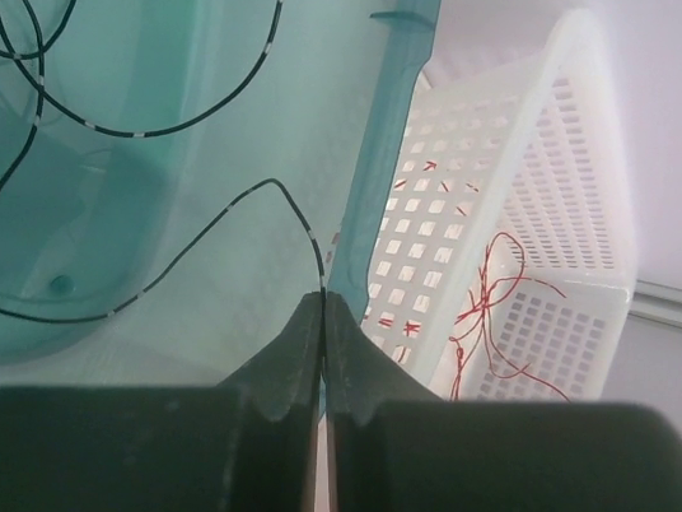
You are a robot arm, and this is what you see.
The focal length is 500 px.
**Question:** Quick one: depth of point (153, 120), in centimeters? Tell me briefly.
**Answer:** Point (153, 120) has a depth from the camera of 17.8 cm.

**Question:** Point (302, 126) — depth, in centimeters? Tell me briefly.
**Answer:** Point (302, 126) lies at roughly 23.7 cm from the camera.

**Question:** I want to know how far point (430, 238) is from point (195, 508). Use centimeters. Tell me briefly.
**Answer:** The real-world distance between point (430, 238) and point (195, 508) is approximately 16.5 cm.

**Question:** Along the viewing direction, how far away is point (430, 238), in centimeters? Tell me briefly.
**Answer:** Point (430, 238) is at a depth of 18.7 cm.

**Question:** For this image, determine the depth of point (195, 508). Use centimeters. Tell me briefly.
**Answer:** The estimated depth of point (195, 508) from the camera is 2.9 cm.

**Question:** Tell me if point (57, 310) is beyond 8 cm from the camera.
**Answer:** Yes

